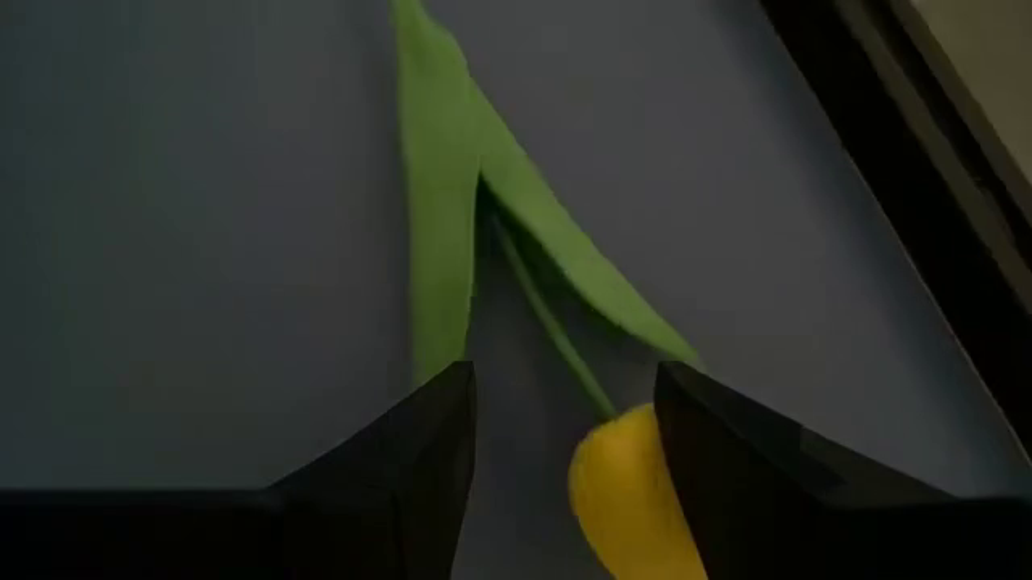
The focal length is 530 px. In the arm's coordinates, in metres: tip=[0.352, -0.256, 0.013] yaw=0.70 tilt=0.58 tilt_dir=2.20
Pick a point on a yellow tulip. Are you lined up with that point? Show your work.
Yellow tulip: at (626, 493)
Where the gripper would land: (565, 383)
Error right in the picture ≈ 0.009 m
Error up in the picture ≈ -0.021 m
Picture right, in the arm's axes = (cos(yaw), sin(yaw)) = (cos(0.70), sin(0.70)) = (0.765, 0.644)
Picture up, in the arm's axes = (-sin(yaw), cos(yaw)) = (-0.644, 0.765)
Move = error right * picture right + error up * picture up = 0.009 * (0.765, 0.644) + (-0.021) * (-0.644, 0.765) = (0.020, -0.010) m
Goal = tip + move = (0.352, -0.256) + (0.020, -0.010) = (0.372, -0.266) m
Distance to move = sqrt(0.020^2 + (-0.010)^2) = 0.022 m
Lined up (within 0.02 m)? 0.022 >= 0.02, so no
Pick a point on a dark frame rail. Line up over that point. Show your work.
Dark frame rail: at (903, 178)
Where the gripper would land: (565, 383)
Error right in the picture ≈ 0.088 m
Error up in the picture ≈ 0.054 m
Picture right, in the arm's axes = (cos(yaw), sin(yaw)) = (cos(0.70), sin(0.70)) = (0.765, 0.644)
Picture up, in the arm's axes = (-sin(yaw), cos(yaw)) = (-0.644, 0.765)
Move = error right * picture right + error up * picture up = 0.088 * (0.765, 0.644) + 0.054 * (-0.644, 0.765) = (0.033, 0.098) m
Goal = tip + move = (0.352, -0.256) + (0.033, 0.098) = (0.385, -0.158) m
Distance to move = sqrt(0.033^2 + 0.098^2) = 0.103 m
Lined up before moving (within 0.02 m)? 0.103 >= 0.02, so no
